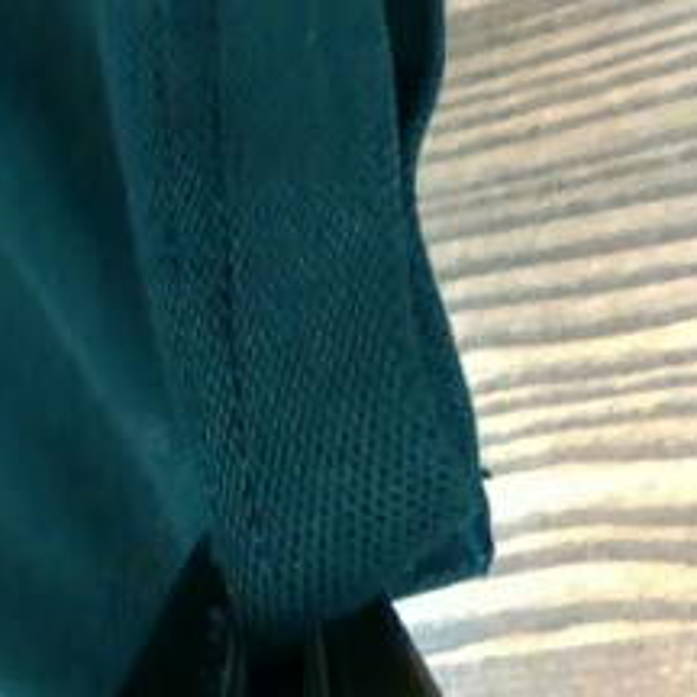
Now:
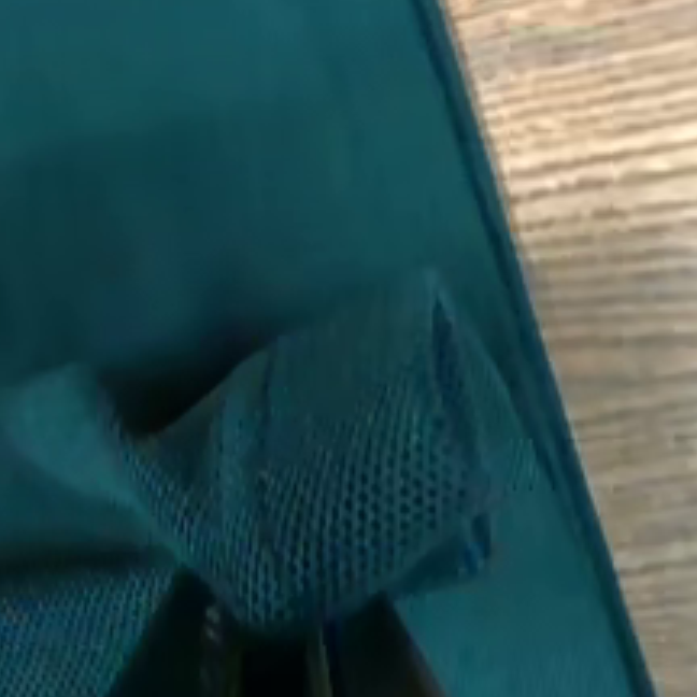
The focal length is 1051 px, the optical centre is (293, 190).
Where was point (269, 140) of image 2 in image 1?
out of view
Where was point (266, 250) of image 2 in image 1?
out of view
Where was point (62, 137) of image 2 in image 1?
out of view
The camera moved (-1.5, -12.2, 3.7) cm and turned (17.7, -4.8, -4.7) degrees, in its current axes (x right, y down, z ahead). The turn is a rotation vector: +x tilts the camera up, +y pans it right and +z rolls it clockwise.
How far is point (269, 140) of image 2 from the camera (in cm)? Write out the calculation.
Same point in image 1: out of view, so can't triangulate
Depth by eye: about 17.6 cm
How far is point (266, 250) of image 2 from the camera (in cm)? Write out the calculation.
Same point in image 1: out of view, so can't triangulate
Depth by eye: about 17.7 cm
